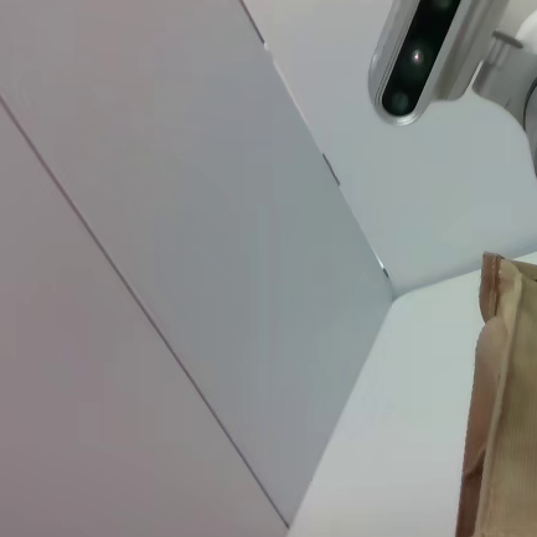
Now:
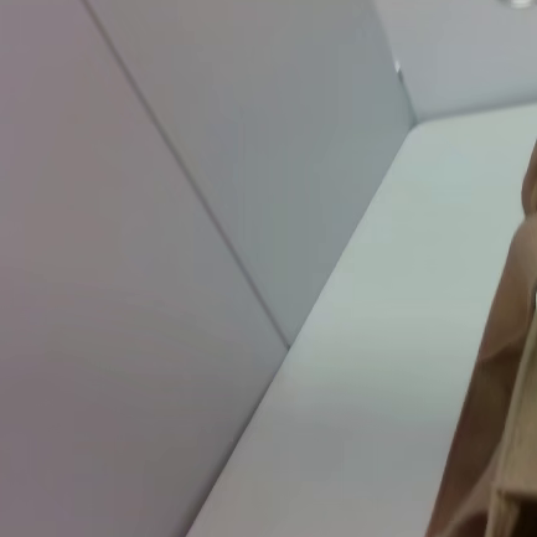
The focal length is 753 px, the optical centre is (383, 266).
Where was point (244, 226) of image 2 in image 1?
[234, 402]
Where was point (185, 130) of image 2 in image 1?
[169, 315]
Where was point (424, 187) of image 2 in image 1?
[410, 352]
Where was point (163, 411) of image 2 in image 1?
out of view
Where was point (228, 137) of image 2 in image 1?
[212, 318]
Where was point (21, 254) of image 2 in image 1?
[11, 439]
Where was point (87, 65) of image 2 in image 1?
[74, 261]
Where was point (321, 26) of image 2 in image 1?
[294, 217]
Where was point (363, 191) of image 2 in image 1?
[352, 364]
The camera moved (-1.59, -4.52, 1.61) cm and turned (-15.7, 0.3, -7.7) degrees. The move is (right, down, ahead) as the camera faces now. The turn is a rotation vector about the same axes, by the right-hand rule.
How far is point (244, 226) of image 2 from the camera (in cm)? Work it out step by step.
In image 1: (234, 402)
Lens distortion: small
Without the rotation = (234, 402) rotated by (15.7, -0.3, 7.7) degrees = (228, 173)
Shift in y = 173 - 226 = -53 px
Pixels from centre = 173 - 266 = -93 px
Depth = (focal length * move down - pixels from centre * move ahead) / shift = (753 * (-4.52) - (-93) * 1.61) / (-53) = (-3403.56 - (-149.73)) / (-53) = -3253.83 / (-53) = 61.4 cm
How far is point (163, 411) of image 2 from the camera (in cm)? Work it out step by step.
In image 1: out of view, so can't triangulate
Depth ~ 52.9 cm
